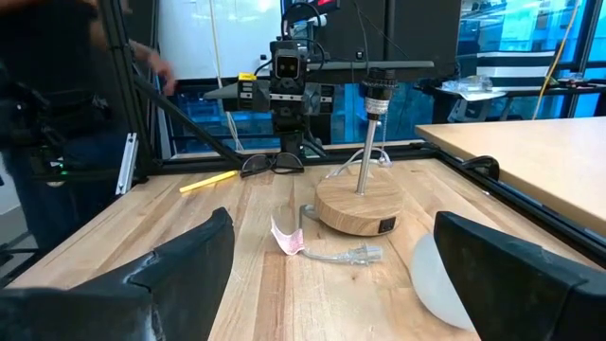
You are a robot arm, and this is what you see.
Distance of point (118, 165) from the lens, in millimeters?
It's 798 mm away.
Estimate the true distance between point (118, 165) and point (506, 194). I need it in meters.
About 0.883 m.
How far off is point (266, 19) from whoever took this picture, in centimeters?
That's 235.2 cm.
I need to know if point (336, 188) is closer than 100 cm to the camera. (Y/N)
Y
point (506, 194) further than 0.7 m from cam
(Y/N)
N
